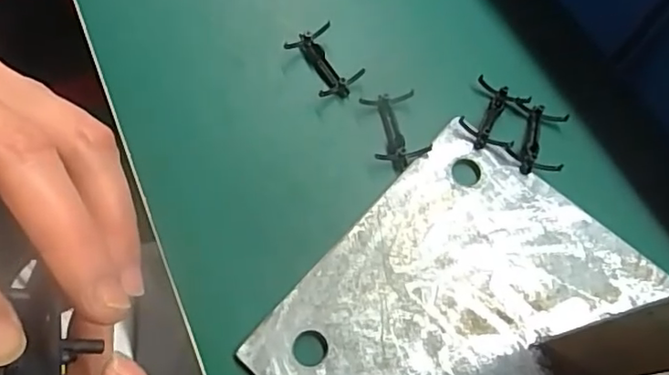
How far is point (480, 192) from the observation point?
0.34 meters

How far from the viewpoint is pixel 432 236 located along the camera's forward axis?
1.085ft

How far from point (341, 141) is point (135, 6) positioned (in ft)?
0.57

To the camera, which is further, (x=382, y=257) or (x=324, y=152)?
(x=324, y=152)

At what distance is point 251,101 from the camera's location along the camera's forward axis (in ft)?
1.22

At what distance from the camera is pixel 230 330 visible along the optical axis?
11.94 inches

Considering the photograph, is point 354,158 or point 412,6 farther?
point 412,6

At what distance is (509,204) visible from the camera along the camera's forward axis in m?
0.34

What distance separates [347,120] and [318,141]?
2.4 cm

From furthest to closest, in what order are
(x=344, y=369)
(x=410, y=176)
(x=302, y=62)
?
(x=302, y=62)
(x=410, y=176)
(x=344, y=369)

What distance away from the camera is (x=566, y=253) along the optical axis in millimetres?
332

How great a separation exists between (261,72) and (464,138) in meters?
0.14

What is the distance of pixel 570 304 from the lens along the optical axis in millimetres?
321

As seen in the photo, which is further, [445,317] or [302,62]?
[302,62]

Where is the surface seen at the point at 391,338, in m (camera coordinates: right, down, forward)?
(0.031, 0.081, 0.306)

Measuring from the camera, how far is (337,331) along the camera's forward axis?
305mm

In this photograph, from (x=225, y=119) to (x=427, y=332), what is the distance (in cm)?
17.8

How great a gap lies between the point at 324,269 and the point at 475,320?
8.7cm

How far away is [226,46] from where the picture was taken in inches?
15.03

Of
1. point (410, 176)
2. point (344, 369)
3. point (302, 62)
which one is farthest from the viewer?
point (302, 62)

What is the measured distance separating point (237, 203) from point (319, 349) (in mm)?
98

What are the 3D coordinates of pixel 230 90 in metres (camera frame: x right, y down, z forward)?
(-0.067, -0.063, 0.372)

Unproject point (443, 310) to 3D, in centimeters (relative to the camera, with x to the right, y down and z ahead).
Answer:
(5.9, 6.7, 31.4)
